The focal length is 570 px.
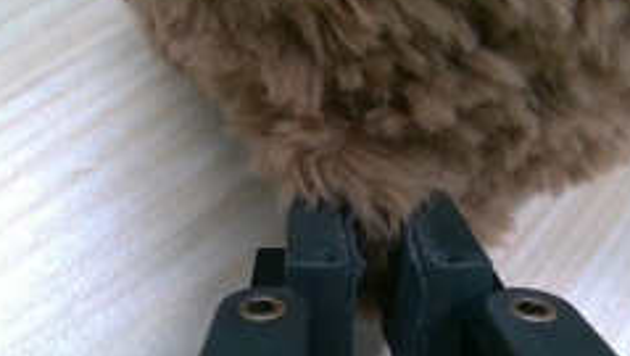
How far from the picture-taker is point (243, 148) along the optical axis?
4.86 inches

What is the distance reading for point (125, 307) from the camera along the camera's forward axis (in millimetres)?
103

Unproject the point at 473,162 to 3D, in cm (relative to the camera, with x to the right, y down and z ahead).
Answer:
(2.4, -0.2, 8.6)

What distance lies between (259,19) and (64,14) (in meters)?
0.086

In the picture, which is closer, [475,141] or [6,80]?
[475,141]

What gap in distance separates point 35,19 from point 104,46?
18 millimetres

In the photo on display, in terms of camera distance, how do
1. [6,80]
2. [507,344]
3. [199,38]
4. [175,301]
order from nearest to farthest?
[507,344]
[199,38]
[175,301]
[6,80]

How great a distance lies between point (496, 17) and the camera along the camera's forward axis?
7.0cm

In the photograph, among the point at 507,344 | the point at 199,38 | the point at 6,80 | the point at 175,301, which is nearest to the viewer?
the point at 507,344

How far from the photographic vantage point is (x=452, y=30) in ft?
0.235

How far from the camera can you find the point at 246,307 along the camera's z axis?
0.069m

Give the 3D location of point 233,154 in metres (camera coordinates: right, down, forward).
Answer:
(-0.018, -0.005, 0.124)

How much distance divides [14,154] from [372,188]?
77 mm

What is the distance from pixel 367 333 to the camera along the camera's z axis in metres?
0.095

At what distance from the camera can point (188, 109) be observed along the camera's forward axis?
12.9 cm

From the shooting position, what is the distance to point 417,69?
0.246 feet

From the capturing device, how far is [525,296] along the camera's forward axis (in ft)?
0.233

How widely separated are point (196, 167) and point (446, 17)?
6.8 cm

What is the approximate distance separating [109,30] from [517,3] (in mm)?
105

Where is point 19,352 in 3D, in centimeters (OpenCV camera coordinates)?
(-5.1, 3.0, 9.6)

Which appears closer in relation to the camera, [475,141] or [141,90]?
[475,141]

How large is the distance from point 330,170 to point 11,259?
0.063 metres

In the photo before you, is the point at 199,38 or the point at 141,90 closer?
the point at 199,38
